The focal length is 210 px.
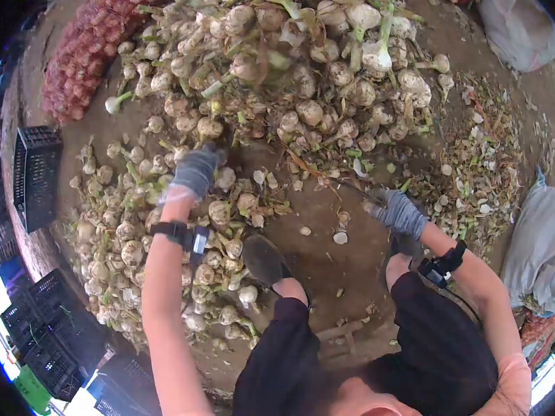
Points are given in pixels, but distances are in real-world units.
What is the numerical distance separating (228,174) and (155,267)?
0.269 meters

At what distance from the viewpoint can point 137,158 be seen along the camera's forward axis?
1.607 ft

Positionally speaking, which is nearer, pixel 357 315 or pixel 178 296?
pixel 178 296

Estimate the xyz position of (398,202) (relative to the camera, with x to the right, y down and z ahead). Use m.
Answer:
(0.212, -0.011, 0.332)

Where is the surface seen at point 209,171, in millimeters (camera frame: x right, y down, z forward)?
(-127, -68, 378)

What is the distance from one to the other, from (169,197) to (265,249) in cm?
25.6

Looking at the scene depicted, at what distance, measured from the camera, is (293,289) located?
0.475 metres

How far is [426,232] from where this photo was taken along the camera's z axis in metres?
0.302

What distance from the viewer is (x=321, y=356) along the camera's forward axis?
0.601m

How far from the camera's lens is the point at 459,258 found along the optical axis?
0.842 ft

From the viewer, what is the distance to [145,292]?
25.1cm

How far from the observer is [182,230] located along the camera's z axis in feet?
1.093

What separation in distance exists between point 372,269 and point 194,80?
59.5cm

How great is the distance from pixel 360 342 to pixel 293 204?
1.664 feet

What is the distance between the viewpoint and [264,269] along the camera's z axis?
49.2 cm

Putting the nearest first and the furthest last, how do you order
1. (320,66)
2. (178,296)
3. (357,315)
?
(178,296), (320,66), (357,315)

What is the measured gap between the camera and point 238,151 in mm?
475

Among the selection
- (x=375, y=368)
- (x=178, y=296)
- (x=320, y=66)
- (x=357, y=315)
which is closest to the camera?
(x=178, y=296)

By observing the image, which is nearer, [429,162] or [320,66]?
[320,66]

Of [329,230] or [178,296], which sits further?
[329,230]

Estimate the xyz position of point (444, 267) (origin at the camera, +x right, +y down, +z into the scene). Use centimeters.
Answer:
(29.6, 10.6, 28.3)

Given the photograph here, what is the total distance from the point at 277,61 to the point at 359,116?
0.223 meters

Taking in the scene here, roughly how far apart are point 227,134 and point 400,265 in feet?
1.634
